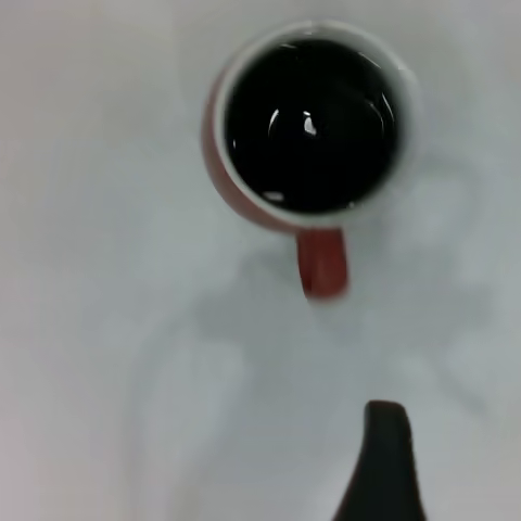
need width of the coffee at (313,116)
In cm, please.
~8.3 cm
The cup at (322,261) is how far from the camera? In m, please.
~0.320 m
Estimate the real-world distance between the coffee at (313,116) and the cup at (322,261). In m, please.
~0.070 m
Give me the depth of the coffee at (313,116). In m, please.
~0.318 m
